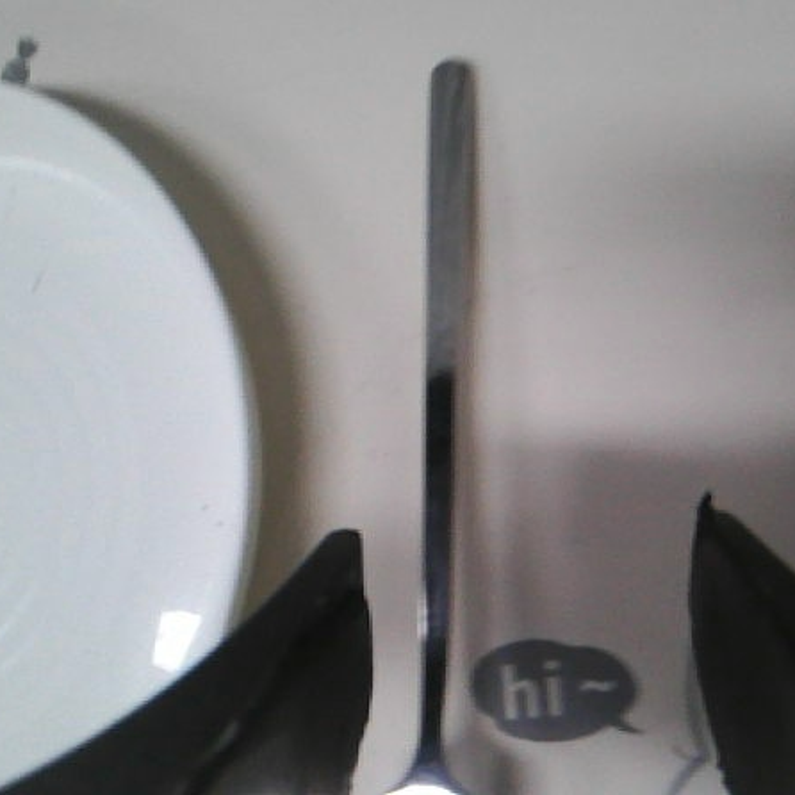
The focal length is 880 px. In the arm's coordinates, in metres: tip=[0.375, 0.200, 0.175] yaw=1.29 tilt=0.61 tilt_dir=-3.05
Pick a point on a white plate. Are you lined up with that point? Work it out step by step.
White plate: pixel (100, 412)
Going straight down, the gripper lands at: (605, 569)
Error right in the picture ≈ -0.109 m
Error up in the picture ≈ 0.035 m
Picture right, in the arm's axes = (cos(yaw), sin(yaw)) = (cos(1.29), sin(1.29)) = (0.277, 0.961)
Picture up, in the arm's axes = (-sin(yaw), cos(yaw)) = (-0.961, 0.277)
Move = error right * picture right + error up * picture up = -0.109 * (0.277, 0.961) + 0.035 * (-0.961, 0.277) = (-0.064, -0.095) m
Goal = tip + move = (0.375, 0.200) + (-0.064, -0.095) = (0.311, 0.105) m
Length of the move = sqrt((-0.064)^2 + (-0.095)^2) = 0.115 m
Lined up (within 0.02 m)? 0.115 >= 0.02, so no
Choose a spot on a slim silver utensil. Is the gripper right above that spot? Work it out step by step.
Slim silver utensil: pixel (453, 109)
Going straight down, the gripper lands at: (605, 569)
Error right in the picture ≈ -0.027 m
Error up in the picture ≈ 0.095 m
Picture right, in the arm's axes = (cos(yaw), sin(yaw)) = (cos(1.29), sin(1.29)) = (0.277, 0.961)
Picture up, in the arm's axes = (-sin(yaw), cos(yaw)) = (-0.961, 0.277)
Move = error right * picture right + error up * picture up = -0.027 * (0.277, 0.961) + 0.095 * (-0.961, 0.277) = (-0.099, 0.000) m
Goal = tip + move = (0.375, 0.200) + (-0.099, 0.000) = (0.276, 0.200) m
Length of the move = sqrt((-0.099)^2 + 0.000^2) = 0.099 m
Lined up (within 0.02 m)? 0.099 >= 0.02, so no
